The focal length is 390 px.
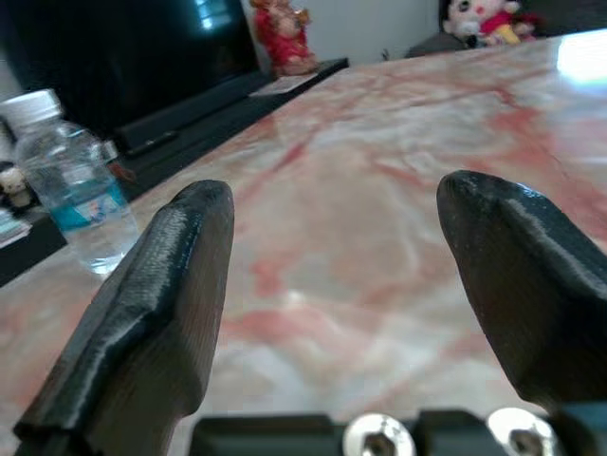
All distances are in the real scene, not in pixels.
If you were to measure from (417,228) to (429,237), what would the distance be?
0.013 meters

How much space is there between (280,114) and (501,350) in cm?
56.8

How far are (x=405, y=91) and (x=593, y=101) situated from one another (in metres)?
0.233

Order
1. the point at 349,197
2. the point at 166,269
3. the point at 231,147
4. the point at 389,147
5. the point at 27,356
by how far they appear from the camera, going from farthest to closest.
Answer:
the point at 231,147 > the point at 389,147 > the point at 349,197 > the point at 27,356 > the point at 166,269

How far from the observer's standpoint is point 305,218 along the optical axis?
303 millimetres

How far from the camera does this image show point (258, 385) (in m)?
0.181

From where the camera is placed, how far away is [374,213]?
11.28 inches

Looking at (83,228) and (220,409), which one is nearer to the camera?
(220,409)

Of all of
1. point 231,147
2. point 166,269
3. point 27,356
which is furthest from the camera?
point 231,147

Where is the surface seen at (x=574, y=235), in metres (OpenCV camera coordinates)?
(0.045, 0.003, 0.063)

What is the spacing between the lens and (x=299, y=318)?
8.34 inches

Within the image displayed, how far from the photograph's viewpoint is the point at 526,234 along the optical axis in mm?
64

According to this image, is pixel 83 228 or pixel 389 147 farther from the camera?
pixel 389 147

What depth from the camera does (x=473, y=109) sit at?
1.396 ft

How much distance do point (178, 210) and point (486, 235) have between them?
6.0 cm

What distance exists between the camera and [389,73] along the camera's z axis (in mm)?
669

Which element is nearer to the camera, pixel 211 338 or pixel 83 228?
pixel 211 338

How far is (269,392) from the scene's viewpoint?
6.90 inches

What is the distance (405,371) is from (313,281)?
0.083m

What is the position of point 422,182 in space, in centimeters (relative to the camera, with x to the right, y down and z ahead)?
(9.6, -2.9, 30.8)

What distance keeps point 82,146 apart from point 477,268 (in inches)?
10.87

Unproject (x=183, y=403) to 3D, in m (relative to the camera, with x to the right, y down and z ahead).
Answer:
(-0.021, 0.033, 0.068)

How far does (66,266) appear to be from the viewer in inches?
12.84
